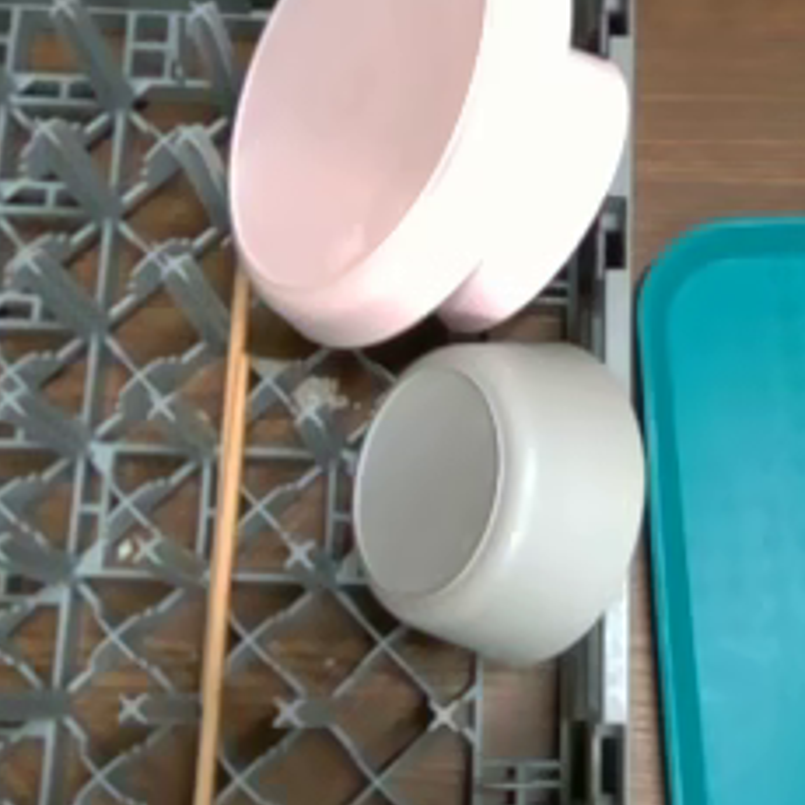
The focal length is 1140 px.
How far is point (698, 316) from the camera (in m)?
0.51
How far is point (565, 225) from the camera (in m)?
0.39
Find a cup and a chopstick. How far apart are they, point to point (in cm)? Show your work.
Cup: at (505, 470), depth ~ 36.2 cm
Chopstick: at (239, 365), depth ~ 47.1 cm
Gap across the image ~ 12.1 cm
Depth gap = 47.1 - 36.2 = 10.9 cm
Total distance = sqrt(gap across the image**2 + depth gap**2) = sqrt(12.1**2 + 10.9**2) = 16.3 cm
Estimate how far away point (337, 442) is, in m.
0.47
